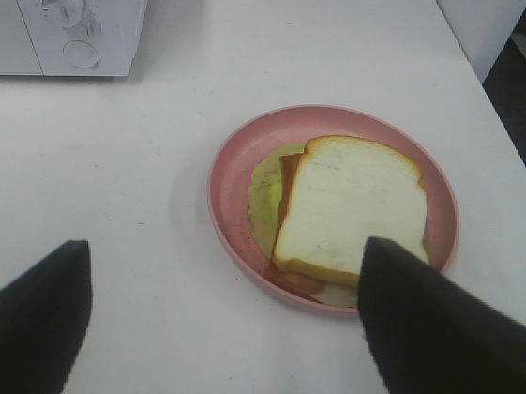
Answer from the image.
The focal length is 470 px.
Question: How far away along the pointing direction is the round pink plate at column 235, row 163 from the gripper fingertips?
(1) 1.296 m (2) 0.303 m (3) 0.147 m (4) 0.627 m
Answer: 2

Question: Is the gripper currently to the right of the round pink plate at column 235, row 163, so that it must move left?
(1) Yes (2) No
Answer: 2

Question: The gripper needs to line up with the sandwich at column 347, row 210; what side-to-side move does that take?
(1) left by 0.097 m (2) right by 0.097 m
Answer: 2

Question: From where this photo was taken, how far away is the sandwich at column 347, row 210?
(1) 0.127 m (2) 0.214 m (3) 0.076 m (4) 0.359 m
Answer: 4

